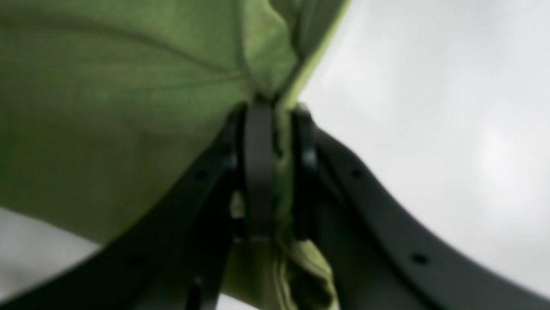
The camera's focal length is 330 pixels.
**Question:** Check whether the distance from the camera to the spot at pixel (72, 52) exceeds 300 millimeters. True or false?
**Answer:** false

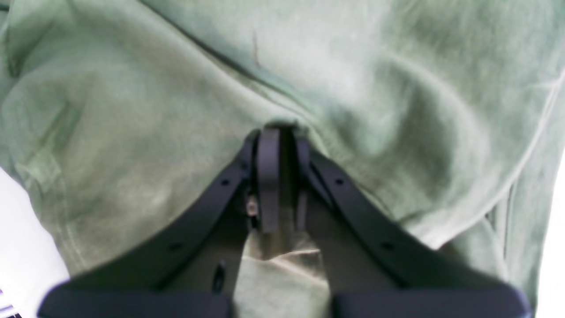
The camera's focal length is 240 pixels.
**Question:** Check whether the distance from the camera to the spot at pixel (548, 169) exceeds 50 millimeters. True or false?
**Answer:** true

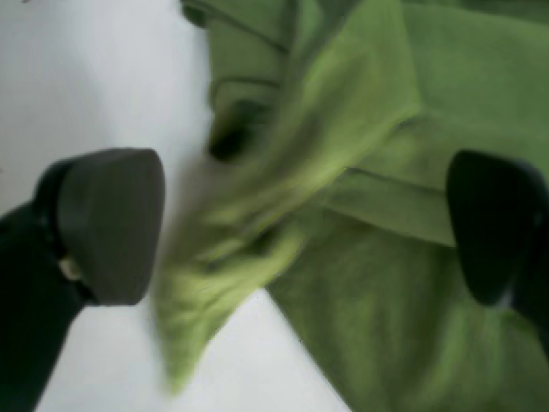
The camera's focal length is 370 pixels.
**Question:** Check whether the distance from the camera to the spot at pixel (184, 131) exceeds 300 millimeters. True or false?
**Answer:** false

